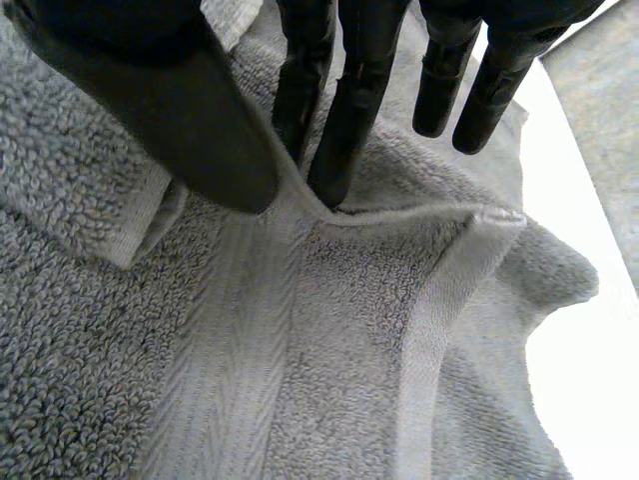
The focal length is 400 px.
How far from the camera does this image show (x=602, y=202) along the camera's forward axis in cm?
60.9

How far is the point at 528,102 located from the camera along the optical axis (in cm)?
58.5

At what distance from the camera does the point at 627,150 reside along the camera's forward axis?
0.610 m

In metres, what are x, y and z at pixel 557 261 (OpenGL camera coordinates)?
(0.141, -0.014, -0.228)

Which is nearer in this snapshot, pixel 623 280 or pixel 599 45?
pixel 623 280

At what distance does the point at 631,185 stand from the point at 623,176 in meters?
0.021

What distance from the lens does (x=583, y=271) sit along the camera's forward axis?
0.742 feet

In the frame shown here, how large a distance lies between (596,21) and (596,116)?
0.729 feet

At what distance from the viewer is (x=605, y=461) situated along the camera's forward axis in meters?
0.271

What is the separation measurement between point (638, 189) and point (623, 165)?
51 millimetres

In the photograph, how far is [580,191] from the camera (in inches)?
22.28

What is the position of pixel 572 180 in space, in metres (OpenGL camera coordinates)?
(0.370, 0.081, -0.562)

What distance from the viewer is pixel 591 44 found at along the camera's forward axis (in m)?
0.736

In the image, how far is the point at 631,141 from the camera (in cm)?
61.1

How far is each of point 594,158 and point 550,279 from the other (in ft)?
1.802
